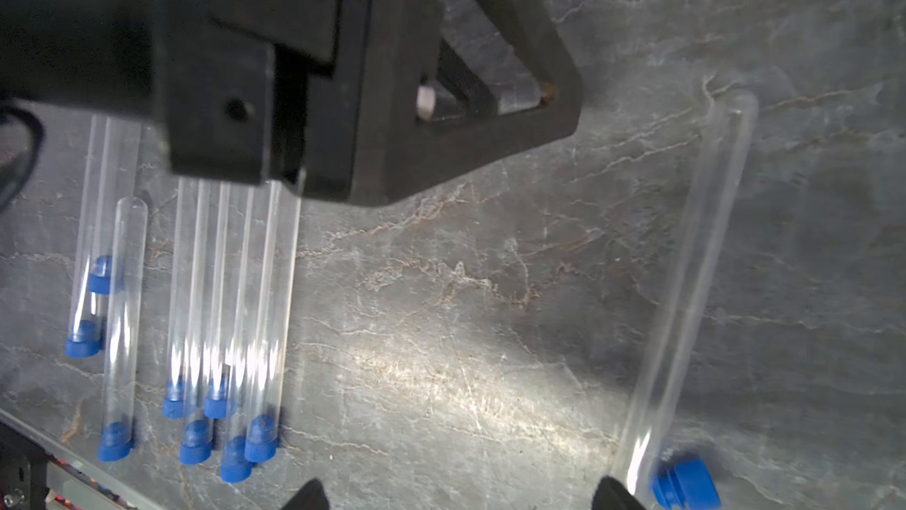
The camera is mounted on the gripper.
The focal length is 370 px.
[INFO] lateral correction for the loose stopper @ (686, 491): Right.
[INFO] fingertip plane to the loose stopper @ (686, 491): 3.3 centimetres.
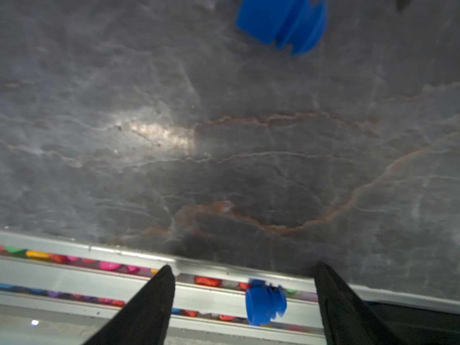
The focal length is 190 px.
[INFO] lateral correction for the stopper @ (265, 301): Right.
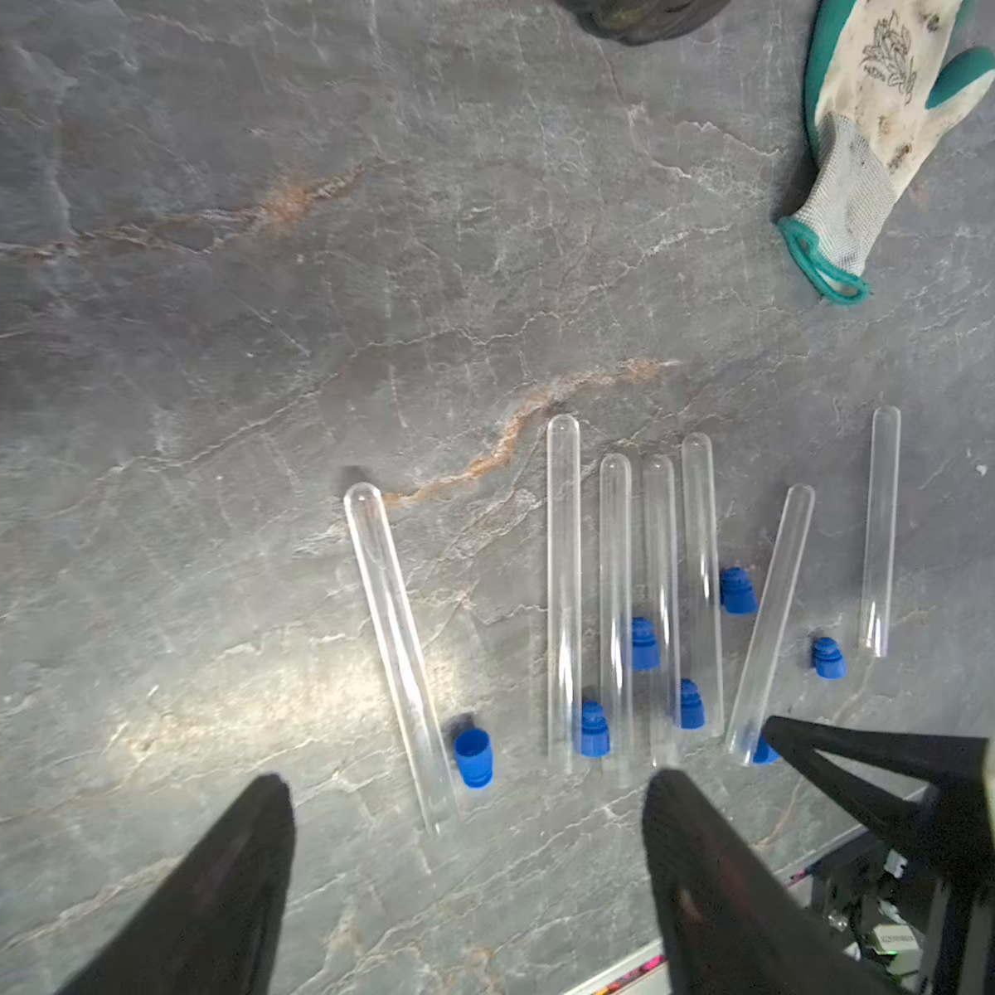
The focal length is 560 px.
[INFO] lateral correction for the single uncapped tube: Left.
